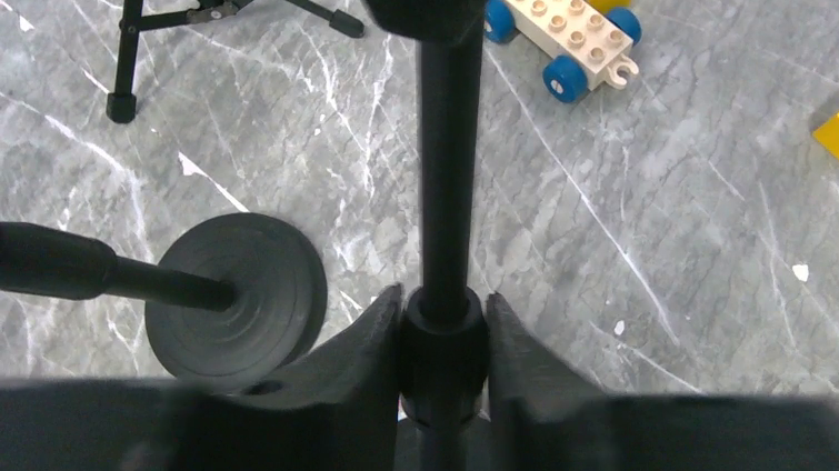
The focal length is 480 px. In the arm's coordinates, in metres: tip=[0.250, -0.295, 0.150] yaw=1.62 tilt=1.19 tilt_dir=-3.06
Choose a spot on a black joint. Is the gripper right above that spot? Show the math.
Black joint: pixel (442, 348)
Spot straight below the gripper: (450, 299)
Offset right in the picture: about 0.002 m
Offset up in the picture: about -0.017 m
Picture right, in the arm's axes = (cos(yaw), sin(yaw)) = (cos(1.62), sin(1.62)) = (-0.049, 0.999)
Picture up, in the arm's axes = (-sin(yaw), cos(yaw)) = (-0.999, -0.049)
Move = offset right * picture right + offset up * picture up = 0.002 * (-0.049, 0.999) + (-0.017) * (-0.999, -0.049) = (0.017, 0.003) m
Goal = tip + move = (0.250, -0.295) + (0.017, 0.003) = (0.267, -0.292) m
Length of the move = sqrt(0.017^2 + 0.003^2) = 0.017 m
Lined up (within 0.02 m)? 0.017 < 0.02, so yes
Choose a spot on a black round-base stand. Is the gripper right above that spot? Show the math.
Black round-base stand: pixel (223, 348)
Spot straight below the gripper: (450, 299)
Offset right in the picture: about -0.147 m
Offset up in the picture: about -0.006 m
Picture right, in the arm's axes = (cos(yaw), sin(yaw)) = (cos(1.62), sin(1.62)) = (-0.049, 0.999)
Picture up, in the arm's axes = (-sin(yaw), cos(yaw)) = (-0.999, -0.049)
Move = offset right * picture right + offset up * picture up = -0.147 * (-0.049, 0.999) + (-0.006) * (-0.999, -0.049) = (0.013, -0.147) m
Goal = tip + move = (0.250, -0.295) + (0.013, -0.147) = (0.263, -0.442) m
Length of the move = sqrt(0.013^2 + (-0.147)^2) = 0.148 m
Lined up (within 0.02 m)? 0.148 >= 0.02, so no
